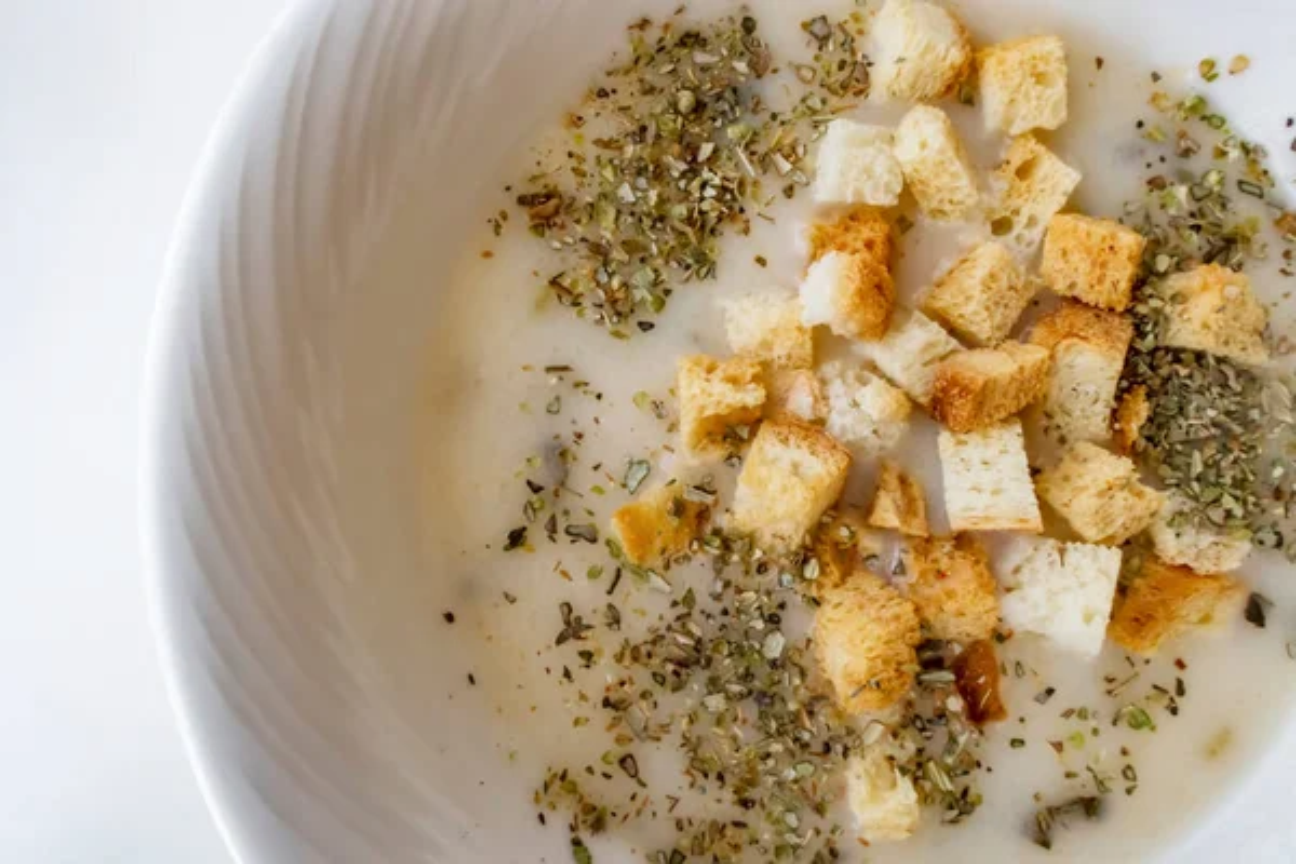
### What's the z-distance of the golden brown crouton seen at column 1171, row 605 from the camera in millimeters? Digits only.
191

### What's the z-distance of the crouton seen at column 867, row 642 from the camera in millimeters? Digits only.
185

### What's the distance to the pale white bread cube seen at column 1083, row 370 from the camera position in millimeters? Digits only.
190

